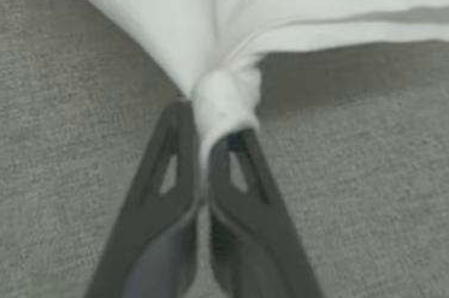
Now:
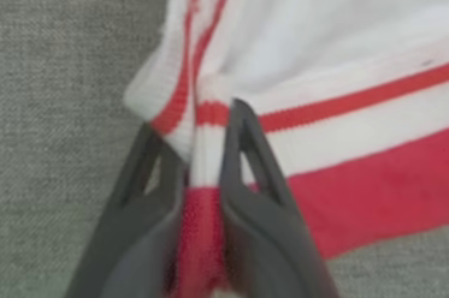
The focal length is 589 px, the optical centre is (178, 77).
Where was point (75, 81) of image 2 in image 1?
[19, 75]
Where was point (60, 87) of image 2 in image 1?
[7, 82]
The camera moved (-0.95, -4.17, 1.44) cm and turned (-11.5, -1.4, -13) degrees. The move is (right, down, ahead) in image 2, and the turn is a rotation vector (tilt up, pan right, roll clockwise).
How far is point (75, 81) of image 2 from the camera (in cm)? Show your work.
Match in image 1: (19, 75)
Lens distortion: small
With the camera's turn undone = (19, 75) rotated by (11.5, 1.4, 13) degrees = (48, -79)
Disparity in y = -79 − 81 = -160 px
Pixels from centre = -79 − 77 = -156 px
Depth = (focal length × move down − pixels from centre × move ahead) ÷ disparity = (589 × (-4.17) − (-156) × 1.44) ÷ (-160) = (-2456.13 − (-224.64)) ÷ (-160) = -2231.49 ÷ (-160) = 13.9 cm
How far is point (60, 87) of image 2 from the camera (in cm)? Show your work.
Match in image 1: (7, 82)
Lens distortion: small
With the camera's turn undone = (7, 82) rotated by (11.5, 1.4, 13) degrees = (35, -74)
Disparity in y = -74 − 87 = -161 px
Pixels from centre = -74 − 77 = -151 px
Depth = (focal length × move down − pixels from centre × move ahead) ÷ disparity = (589 × (-4.17) − (-151) × 1.44) ÷ (-161) = (-2456.13 − (-217.44)) ÷ (-161) = -2238.69 ÷ (-161) = 13.9 cm
